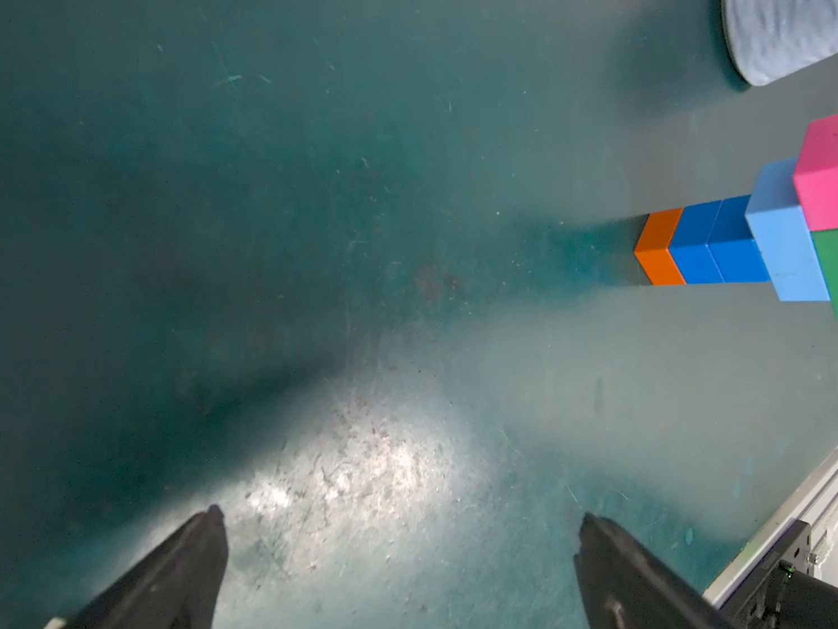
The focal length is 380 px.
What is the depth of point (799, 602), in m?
0.334
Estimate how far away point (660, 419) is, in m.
0.252
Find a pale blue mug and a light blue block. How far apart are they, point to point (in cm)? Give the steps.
Pale blue mug: pixel (802, 35), depth ≈ 24.8 cm
Light blue block: pixel (779, 239), depth ≈ 17.5 cm
Difference in the image plane ≈ 16.8 cm
Depth difference = 24.8 - 17.5 = 7.3 cm
Distance = √(difference in the image plane² + depth difference²) = √(16.8² + 7.3²) = 18.3 cm
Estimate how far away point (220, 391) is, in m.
0.118
